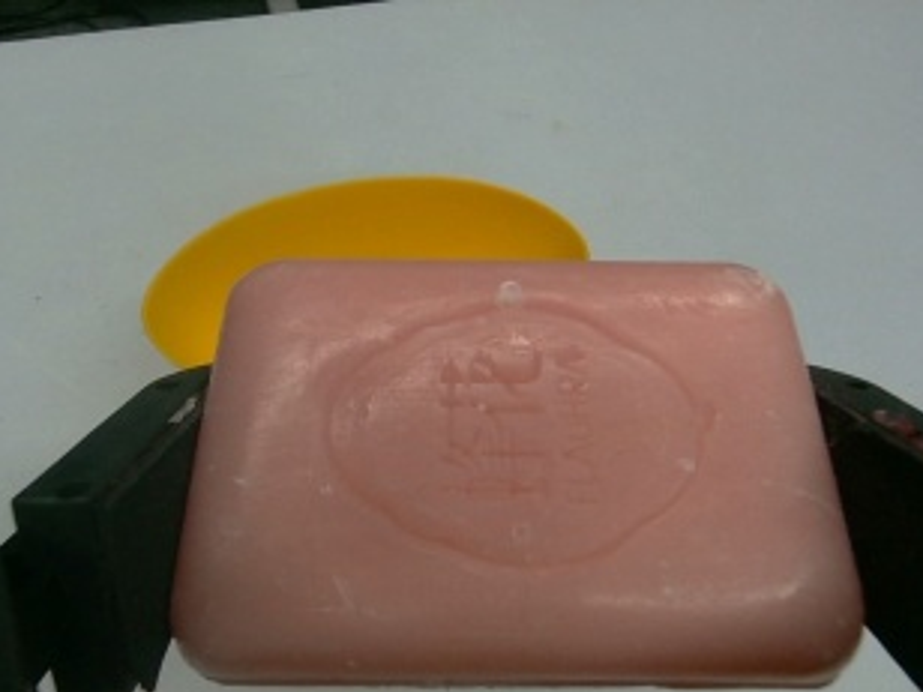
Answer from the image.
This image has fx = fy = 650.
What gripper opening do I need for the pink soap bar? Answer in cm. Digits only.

4.8

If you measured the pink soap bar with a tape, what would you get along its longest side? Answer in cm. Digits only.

7.3

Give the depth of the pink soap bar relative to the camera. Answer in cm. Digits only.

7.1

